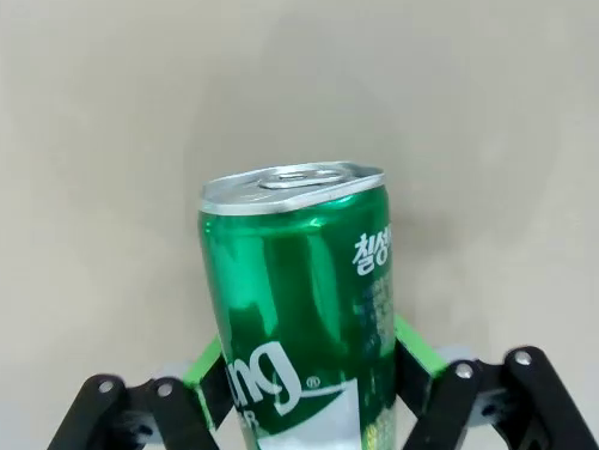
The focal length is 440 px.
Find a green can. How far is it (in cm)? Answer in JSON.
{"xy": [295, 236], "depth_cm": 8.3}
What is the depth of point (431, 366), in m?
0.096
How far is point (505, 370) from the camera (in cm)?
8.8
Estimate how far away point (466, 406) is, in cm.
7.8
